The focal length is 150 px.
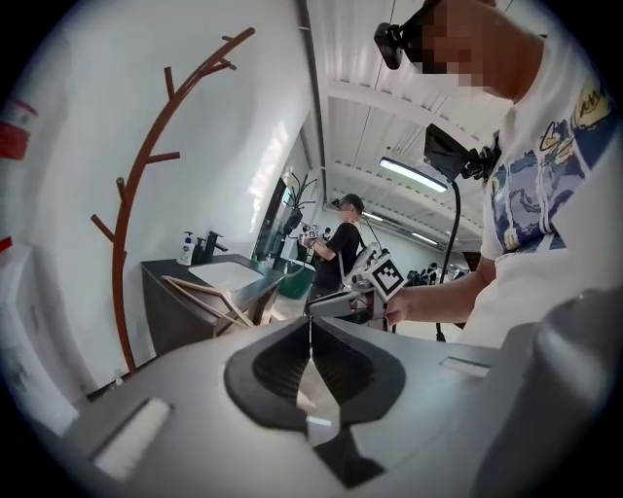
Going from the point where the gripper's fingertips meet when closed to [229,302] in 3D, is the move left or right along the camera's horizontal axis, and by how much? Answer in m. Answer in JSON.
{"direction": "left", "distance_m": 0.315}

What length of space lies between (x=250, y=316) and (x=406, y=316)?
720 millimetres

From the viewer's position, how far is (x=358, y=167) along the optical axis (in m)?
2.774

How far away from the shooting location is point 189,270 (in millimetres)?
581

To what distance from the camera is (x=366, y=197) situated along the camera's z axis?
4.013 m

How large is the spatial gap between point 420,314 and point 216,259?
3.505 feet

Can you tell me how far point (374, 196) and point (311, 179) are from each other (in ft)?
6.127

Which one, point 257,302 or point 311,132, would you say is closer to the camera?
point 257,302

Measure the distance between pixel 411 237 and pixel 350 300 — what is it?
4847 millimetres

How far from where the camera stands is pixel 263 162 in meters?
1.083

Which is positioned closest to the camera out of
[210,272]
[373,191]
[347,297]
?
[347,297]

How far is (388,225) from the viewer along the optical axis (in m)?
4.105

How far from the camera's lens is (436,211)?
2.836 meters

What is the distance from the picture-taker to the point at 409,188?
2.712 m

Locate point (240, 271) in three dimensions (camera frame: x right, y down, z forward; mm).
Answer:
(-446, 155, 865)

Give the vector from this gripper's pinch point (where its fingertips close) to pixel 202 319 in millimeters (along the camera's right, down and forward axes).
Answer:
(-342, 169, 254)

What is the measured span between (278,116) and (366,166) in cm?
223.2

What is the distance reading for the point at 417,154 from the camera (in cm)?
172.8

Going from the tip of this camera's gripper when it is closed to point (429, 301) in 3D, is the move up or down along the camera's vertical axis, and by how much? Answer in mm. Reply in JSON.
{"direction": "down", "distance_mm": 54}

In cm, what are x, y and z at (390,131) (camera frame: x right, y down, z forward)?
(108.2, -158.8, 156.2)

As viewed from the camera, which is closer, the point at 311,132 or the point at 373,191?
the point at 311,132

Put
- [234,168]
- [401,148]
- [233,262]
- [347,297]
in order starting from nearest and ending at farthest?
[347,297] → [234,168] → [233,262] → [401,148]

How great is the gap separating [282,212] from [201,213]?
6.142ft

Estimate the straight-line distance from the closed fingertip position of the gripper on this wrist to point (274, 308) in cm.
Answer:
205.0

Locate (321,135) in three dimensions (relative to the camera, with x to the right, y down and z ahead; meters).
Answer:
(0.159, -1.794, 2.021)

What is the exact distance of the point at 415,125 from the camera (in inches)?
50.58
